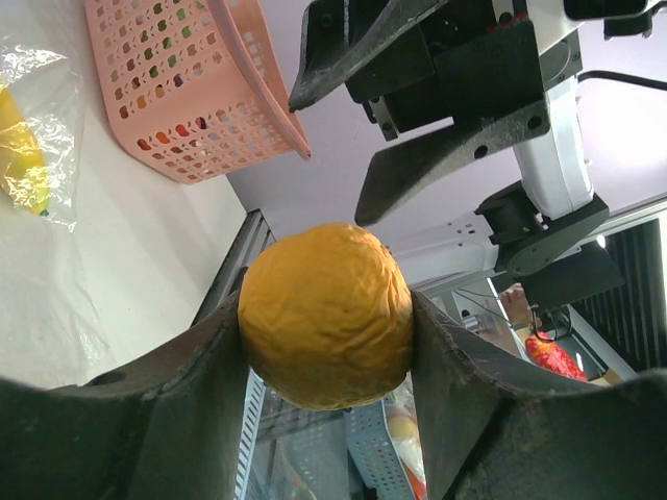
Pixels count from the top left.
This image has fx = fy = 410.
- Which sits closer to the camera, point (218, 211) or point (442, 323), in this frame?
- point (442, 323)
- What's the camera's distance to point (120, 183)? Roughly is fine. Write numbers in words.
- forty-one centimetres
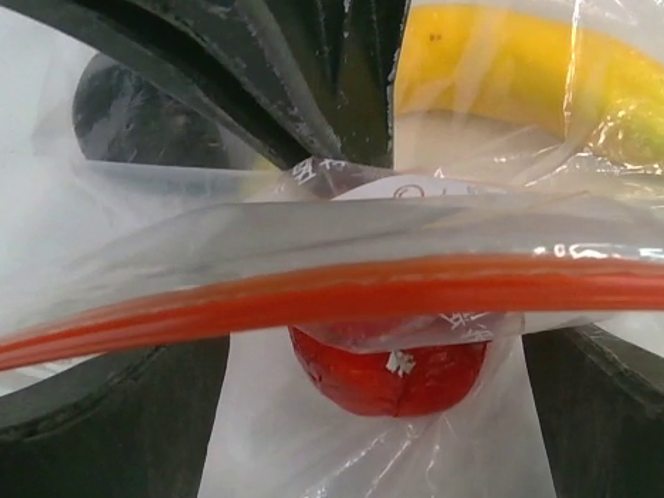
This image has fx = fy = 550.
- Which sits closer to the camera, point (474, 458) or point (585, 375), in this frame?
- point (585, 375)
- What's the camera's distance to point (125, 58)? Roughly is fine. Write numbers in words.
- eleven centimetres
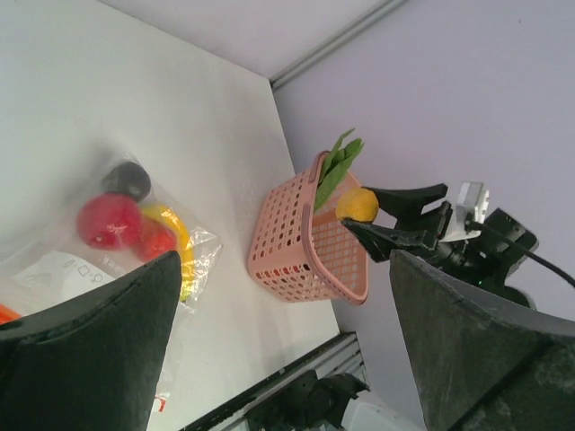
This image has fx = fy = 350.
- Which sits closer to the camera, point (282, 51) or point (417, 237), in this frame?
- point (417, 237)
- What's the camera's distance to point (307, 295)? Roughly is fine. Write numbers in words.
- sixty-six centimetres
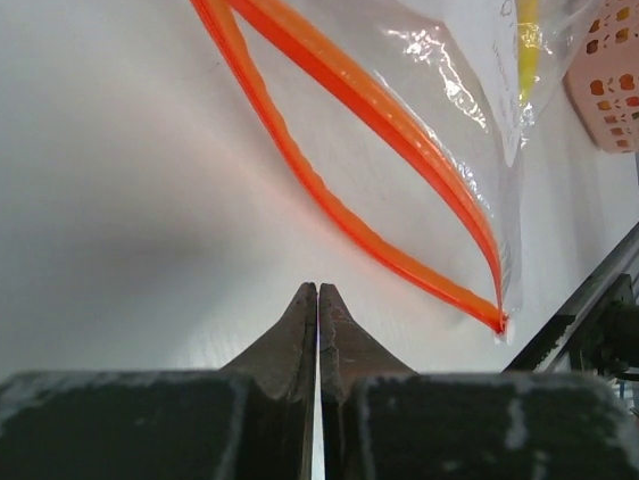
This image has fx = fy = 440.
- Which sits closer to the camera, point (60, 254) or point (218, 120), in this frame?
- point (60, 254)
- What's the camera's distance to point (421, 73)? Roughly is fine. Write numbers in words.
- thirteen centimetres
